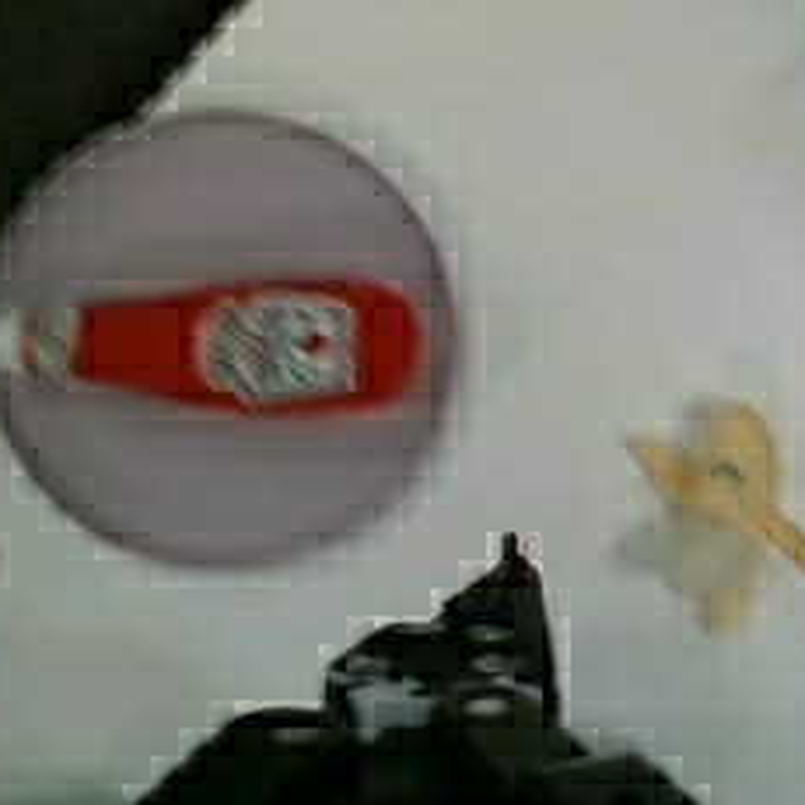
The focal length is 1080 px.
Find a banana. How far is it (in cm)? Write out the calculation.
Pixel: (722, 502)
Edges: (666, 438), (751, 599)
Size in the image = sqrt((751 - 666)**2 + (599 - 438)**2) = 182 px
Physical size ~ 10.0 cm
Depth = focal length * physical size / size in the image = 1080 * 10.0 / 182 = 59.3 cm
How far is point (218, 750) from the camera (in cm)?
10.1
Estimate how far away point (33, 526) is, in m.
0.563
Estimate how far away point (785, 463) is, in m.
0.591
